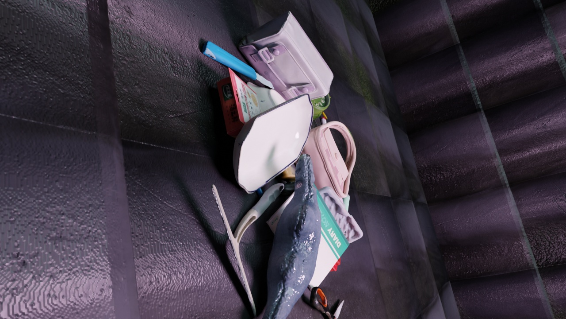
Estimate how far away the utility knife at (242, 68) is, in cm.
86.6
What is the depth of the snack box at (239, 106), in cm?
78.8
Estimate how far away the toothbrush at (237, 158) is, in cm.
79.9
